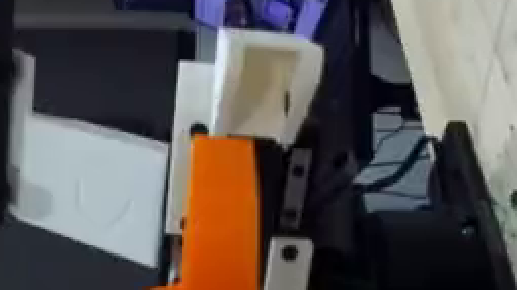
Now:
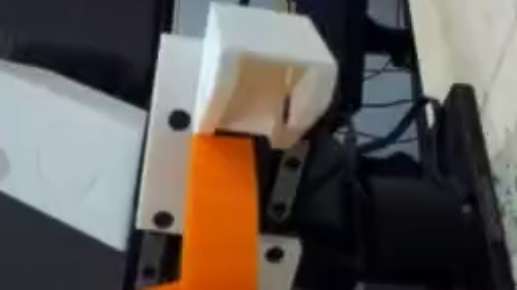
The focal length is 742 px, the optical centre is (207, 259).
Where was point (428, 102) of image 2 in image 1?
[428, 140]
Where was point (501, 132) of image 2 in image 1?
[493, 159]
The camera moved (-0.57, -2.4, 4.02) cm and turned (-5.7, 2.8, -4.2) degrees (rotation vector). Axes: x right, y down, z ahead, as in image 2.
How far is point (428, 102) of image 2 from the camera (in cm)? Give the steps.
In image 1: (428, 140)
Lens distortion: small
Corrected for the turn = (428, 140) rotated by (5.7, -2.8, 4.2) degrees = (404, 80)
Parallax in x = 404 - 428 = -24 px
Pixels from centre = 404 - 207 = 197 px
Depth = (focal length · move right - pixels from centre · move ahead) / parallax = (742 · (-0.57) - 197 · 4.02) / (-24) = (-422.94 - 791.94) / (-24) = -1214.88 / (-24) = 50.6 cm
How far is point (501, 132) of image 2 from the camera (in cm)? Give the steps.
In image 1: (493, 159)
Lens distortion: small
Corrected for the turn = (493, 159) rotated by (5.7, -2.8, 4.2) degrees = (466, 105)
Parallax in x = 466 - 501 = -35 px
Pixels from centre = 466 - 207 = 259 px
Depth = (focal length · move right - pixels from centre · move ahead) / parallax = (742 · (-0.57) - 259 · 4.02) / (-35) = (-422.94 - 1041.18) / (-35) = -1464.12 / (-35) = 41.8 cm
